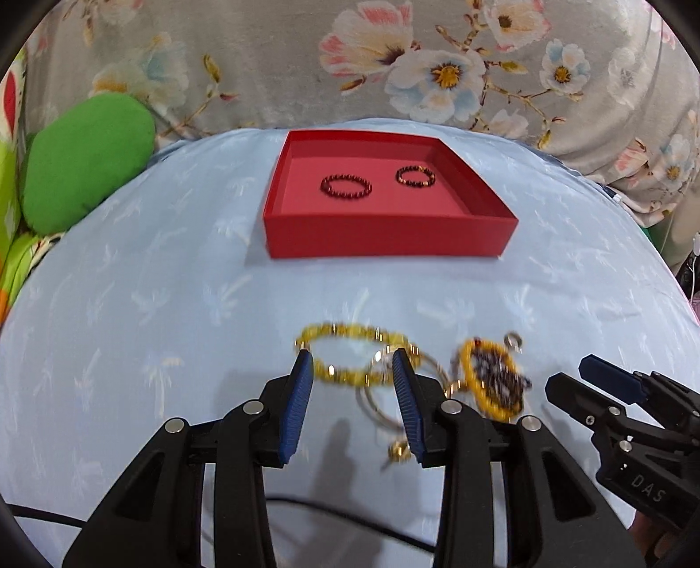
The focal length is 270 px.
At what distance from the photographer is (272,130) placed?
1.518ft

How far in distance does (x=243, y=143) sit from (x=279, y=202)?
230 mm

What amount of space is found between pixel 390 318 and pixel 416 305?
0.087ft

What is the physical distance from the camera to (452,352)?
0.621ft

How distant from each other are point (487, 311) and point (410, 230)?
0.321ft

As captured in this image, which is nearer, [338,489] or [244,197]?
[338,489]

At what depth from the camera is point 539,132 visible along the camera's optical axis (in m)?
0.503

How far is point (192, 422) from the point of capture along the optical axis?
140 mm

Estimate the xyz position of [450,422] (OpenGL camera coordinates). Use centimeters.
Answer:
(2.9, -4.0, -6.9)

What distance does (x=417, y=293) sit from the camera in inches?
8.76

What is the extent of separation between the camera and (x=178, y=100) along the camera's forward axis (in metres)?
0.396

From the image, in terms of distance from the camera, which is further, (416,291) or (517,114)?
(517,114)

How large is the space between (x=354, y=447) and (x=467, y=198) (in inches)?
12.44

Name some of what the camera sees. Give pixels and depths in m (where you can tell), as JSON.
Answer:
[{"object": "green cushion", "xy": [81, 161]}, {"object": "yellow bead bracelet", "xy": [351, 353]}, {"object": "dark red bead bracelet", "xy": [346, 186]}, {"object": "red tray", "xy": [386, 238], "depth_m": 0.231}, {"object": "grey floral blanket", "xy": [395, 63], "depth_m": 0.404}, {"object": "black cable", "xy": [50, 516]}]

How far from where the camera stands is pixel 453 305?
0.216m

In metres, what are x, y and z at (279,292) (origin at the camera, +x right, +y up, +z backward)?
(-0.057, -0.007, -0.215)

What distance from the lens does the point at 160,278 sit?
0.707ft

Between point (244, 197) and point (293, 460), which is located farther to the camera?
point (244, 197)
